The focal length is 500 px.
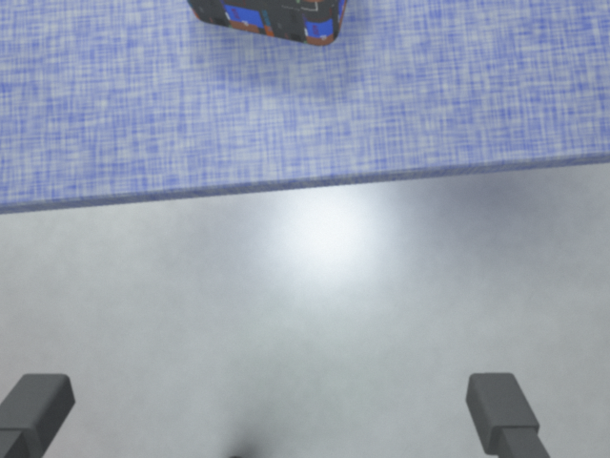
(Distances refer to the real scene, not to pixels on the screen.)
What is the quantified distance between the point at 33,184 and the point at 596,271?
1.118m

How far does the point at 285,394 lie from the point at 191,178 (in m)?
0.882

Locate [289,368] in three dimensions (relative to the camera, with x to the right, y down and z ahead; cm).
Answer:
(-3.4, 31.2, 112.4)

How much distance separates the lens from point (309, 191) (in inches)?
45.76

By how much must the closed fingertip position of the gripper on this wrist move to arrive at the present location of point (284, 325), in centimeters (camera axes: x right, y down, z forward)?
(-3.8, 18.2, 102.0)

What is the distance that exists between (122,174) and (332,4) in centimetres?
17.2

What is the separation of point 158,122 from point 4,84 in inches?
4.37

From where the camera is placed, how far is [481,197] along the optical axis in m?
1.124

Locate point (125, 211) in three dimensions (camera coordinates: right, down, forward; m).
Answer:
(-0.419, -0.041, 1.197)

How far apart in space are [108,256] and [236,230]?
1.001 feet

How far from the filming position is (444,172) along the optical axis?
0.330m

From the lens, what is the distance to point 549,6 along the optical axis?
0.324 metres

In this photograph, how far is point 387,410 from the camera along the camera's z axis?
43.10 inches

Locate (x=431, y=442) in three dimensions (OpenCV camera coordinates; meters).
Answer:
(0.275, 0.464, 1.079)

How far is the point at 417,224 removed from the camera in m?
1.131

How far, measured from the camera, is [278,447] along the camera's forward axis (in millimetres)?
1108

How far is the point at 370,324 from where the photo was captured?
1118 mm

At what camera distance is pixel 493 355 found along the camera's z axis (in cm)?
108.6

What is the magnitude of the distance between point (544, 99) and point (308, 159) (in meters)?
0.158
